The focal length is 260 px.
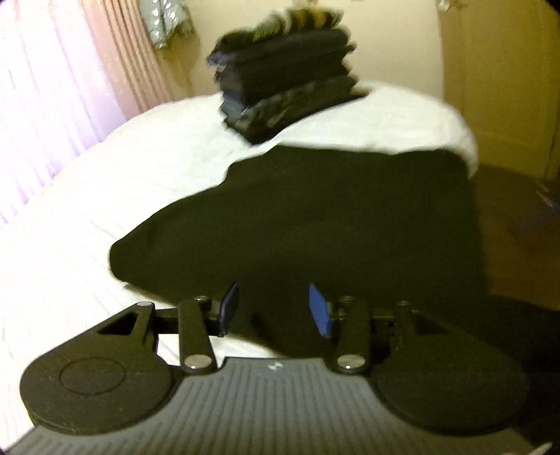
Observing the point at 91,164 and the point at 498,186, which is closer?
the point at 91,164

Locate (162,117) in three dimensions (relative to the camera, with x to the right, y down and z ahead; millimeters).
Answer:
(-530, -505, 1052)

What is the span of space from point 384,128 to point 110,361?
50.3 cm

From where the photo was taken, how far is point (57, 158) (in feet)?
4.27

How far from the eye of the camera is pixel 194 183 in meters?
0.47

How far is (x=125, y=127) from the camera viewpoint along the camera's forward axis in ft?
3.90

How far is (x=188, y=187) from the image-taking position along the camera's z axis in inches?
18.44

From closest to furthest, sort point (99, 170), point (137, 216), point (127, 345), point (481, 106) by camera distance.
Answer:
point (127, 345) → point (137, 216) → point (99, 170) → point (481, 106)

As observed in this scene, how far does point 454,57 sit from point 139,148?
1592mm

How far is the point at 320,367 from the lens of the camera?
0.199ft

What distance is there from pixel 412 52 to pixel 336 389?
5.718ft

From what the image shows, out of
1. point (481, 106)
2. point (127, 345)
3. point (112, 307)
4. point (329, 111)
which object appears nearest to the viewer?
point (127, 345)

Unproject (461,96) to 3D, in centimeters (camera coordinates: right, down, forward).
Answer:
(104.9, -74.5, 108.4)

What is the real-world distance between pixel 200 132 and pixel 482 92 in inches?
58.45

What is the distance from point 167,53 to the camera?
69.15 inches

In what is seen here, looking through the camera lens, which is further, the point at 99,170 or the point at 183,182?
the point at 99,170

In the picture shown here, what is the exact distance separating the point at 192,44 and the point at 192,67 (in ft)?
0.74

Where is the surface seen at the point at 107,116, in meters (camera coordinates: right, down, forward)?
(-1.282, -0.830, 1.544)

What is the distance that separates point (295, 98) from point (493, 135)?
1.37m

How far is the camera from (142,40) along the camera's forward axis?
150.4cm

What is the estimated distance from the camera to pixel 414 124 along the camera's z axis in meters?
0.43

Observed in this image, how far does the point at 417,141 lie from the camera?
14.89 inches

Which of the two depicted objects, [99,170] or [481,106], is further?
[481,106]
